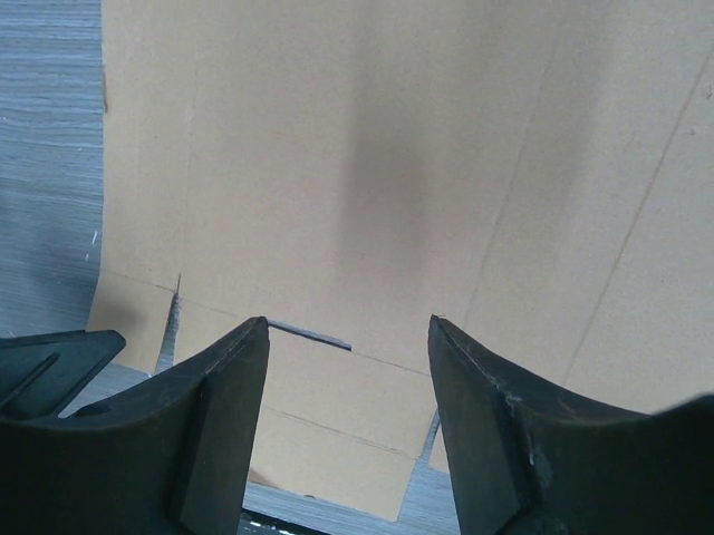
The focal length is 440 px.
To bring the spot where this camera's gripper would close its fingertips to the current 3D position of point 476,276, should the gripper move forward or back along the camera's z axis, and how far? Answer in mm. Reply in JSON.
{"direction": "forward", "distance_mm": 89}

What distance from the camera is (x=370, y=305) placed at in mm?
258

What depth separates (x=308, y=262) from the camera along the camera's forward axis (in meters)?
0.260

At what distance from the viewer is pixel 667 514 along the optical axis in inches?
1.64

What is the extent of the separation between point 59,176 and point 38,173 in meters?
0.017

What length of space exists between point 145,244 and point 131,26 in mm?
128

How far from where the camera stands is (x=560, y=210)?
8.57 inches

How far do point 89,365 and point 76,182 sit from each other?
0.120 m

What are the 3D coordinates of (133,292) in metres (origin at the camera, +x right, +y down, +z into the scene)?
(-0.149, 0.014, 0.299)

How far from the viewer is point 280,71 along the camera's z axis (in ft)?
0.757

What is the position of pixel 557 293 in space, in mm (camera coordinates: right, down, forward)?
(109, 11, 230)

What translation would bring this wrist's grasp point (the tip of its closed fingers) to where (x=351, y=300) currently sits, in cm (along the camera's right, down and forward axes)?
(0.3, -0.1, 11.1)

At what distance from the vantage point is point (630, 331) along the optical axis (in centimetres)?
22.7

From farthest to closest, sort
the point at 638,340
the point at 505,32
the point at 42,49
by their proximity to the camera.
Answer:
the point at 42,49 → the point at 638,340 → the point at 505,32

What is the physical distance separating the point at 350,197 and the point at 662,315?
6.77 inches

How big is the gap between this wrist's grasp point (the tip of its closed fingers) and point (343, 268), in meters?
0.108

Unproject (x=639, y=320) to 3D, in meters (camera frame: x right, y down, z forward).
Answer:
(0.149, 0.025, 0.224)

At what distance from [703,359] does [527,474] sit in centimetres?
22.0

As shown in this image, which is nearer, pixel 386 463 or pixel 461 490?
pixel 461 490

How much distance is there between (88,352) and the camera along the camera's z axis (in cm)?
25.7

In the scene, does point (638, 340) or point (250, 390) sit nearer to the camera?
point (250, 390)

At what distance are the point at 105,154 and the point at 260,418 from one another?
200mm

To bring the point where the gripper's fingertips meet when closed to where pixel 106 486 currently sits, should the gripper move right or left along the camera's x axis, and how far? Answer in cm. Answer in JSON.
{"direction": "left", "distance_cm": 3.0}

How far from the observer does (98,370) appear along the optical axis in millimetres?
260

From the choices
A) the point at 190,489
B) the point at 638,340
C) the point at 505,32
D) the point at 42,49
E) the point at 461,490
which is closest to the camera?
the point at 190,489

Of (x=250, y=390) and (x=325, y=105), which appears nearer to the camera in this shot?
(x=250, y=390)

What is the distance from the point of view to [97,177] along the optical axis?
279 mm
